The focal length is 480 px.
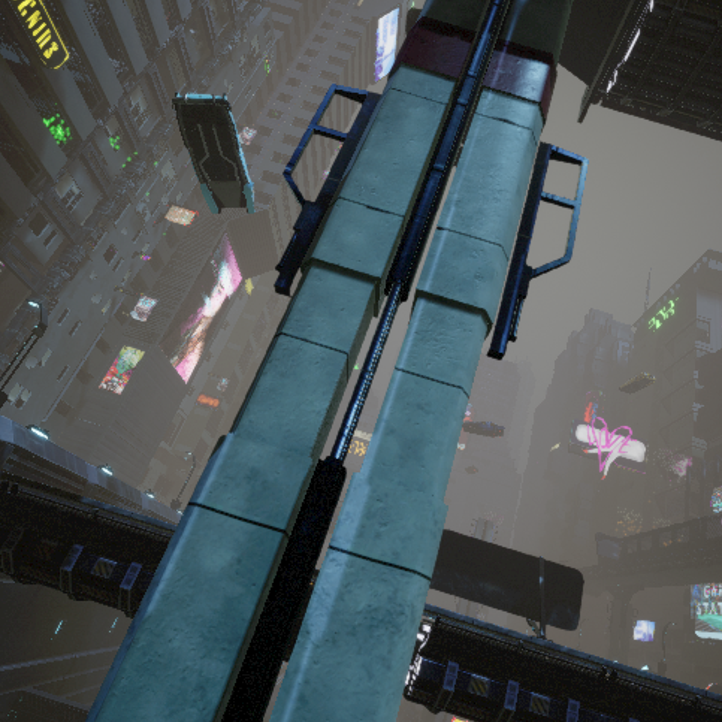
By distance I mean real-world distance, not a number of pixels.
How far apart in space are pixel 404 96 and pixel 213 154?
11.7 m

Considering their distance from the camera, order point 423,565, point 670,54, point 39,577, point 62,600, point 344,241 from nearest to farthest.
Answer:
1. point 423,565
2. point 344,241
3. point 39,577
4. point 670,54
5. point 62,600

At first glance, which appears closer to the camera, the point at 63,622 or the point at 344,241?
the point at 344,241

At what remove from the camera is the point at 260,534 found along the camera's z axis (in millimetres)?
3865

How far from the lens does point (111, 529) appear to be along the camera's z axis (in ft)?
35.0

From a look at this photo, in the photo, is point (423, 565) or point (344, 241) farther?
point (344, 241)

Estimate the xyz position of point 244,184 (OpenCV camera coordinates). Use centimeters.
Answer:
(-394, -603, 1778)

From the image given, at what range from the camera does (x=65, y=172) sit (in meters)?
32.9

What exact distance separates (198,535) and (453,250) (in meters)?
3.79

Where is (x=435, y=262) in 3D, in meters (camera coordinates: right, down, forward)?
(0.83, -1.04, 5.23)

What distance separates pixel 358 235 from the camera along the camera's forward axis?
536 centimetres

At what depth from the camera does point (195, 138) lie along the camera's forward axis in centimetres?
1602

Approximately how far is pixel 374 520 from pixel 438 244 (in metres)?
3.07

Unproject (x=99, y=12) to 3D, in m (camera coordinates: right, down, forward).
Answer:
(-13.66, -18.29, 28.78)

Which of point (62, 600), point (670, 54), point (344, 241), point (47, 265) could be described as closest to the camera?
point (344, 241)

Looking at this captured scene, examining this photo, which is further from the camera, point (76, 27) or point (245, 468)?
point (76, 27)

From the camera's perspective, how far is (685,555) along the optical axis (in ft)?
128

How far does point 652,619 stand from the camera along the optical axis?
6213 cm

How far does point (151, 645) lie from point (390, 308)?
345 cm

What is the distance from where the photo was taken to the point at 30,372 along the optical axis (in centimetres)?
3381

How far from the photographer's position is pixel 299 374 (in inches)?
182

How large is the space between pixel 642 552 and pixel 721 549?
40.9ft

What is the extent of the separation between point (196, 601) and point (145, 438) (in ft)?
156
